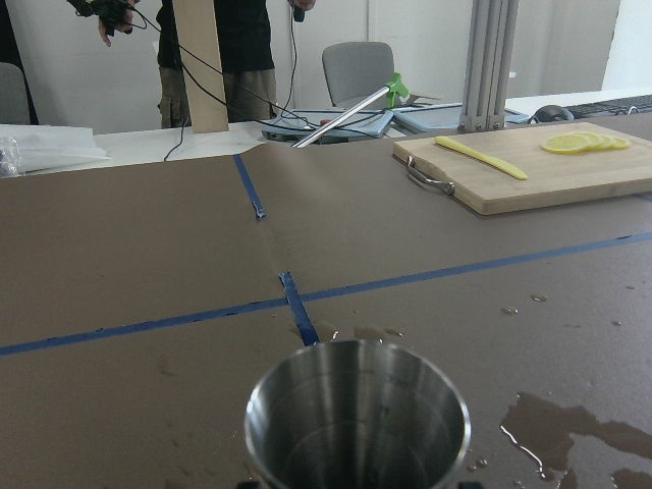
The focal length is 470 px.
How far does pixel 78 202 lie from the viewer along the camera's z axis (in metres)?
0.546

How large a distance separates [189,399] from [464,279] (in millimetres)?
221

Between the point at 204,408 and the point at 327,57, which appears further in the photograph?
the point at 327,57

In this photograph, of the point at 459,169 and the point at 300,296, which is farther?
the point at 459,169

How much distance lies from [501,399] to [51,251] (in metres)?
0.401

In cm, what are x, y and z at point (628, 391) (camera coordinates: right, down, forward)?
(16.8, 8.0, 26.2)

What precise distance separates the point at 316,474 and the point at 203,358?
0.460ft

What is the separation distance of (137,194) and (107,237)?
4.72 inches

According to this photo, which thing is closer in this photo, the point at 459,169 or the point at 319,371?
the point at 319,371

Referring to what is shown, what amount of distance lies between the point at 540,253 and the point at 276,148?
0.429 meters

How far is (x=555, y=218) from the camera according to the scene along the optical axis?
467 mm

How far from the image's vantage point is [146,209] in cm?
52.1

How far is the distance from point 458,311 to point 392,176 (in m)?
0.290

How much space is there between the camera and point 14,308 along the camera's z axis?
1.167ft

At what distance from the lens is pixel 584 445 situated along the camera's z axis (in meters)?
0.232

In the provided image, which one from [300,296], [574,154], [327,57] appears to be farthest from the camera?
[327,57]

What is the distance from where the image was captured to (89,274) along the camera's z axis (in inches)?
15.64

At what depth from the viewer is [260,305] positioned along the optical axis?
35.0cm

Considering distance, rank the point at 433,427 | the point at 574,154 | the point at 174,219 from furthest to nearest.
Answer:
1. the point at 574,154
2. the point at 174,219
3. the point at 433,427

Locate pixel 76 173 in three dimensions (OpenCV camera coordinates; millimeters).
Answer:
(-337, -99, 639)

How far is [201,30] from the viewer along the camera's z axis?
3.769 feet

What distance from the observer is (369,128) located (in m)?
1.122

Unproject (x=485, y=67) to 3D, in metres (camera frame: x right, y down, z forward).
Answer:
(0.240, -0.271, 0.716)
